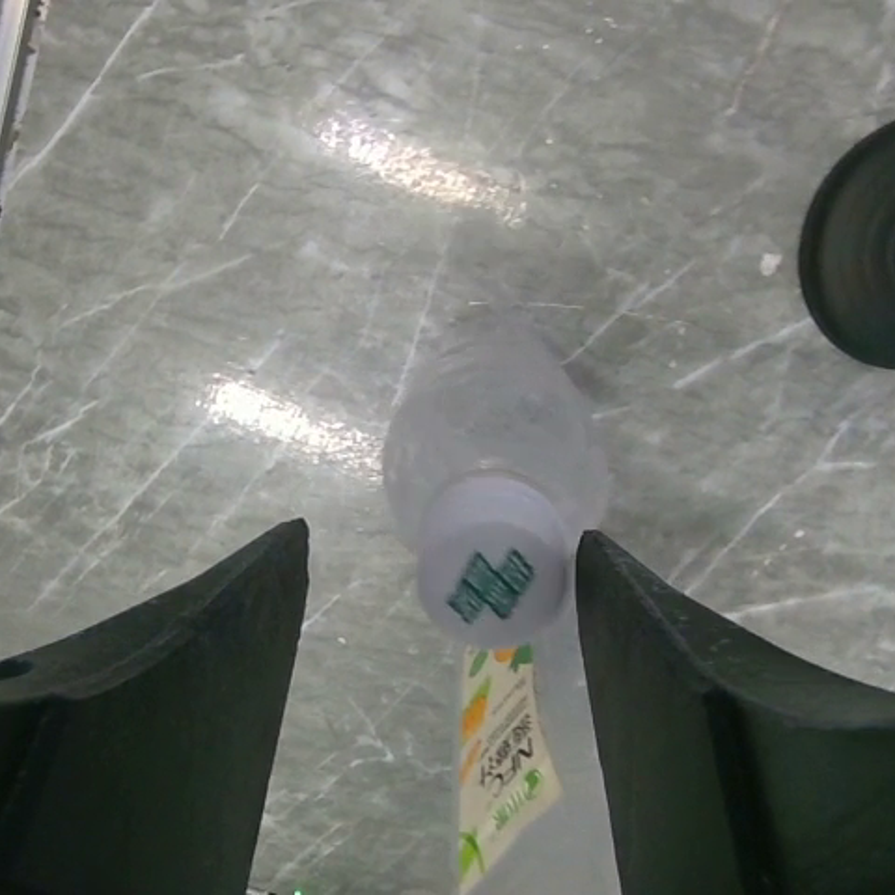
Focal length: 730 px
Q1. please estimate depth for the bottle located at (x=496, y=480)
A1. 14.7 cm

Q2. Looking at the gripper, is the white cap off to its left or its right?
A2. Right

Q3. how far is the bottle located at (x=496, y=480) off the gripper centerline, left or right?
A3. 1.1 cm right

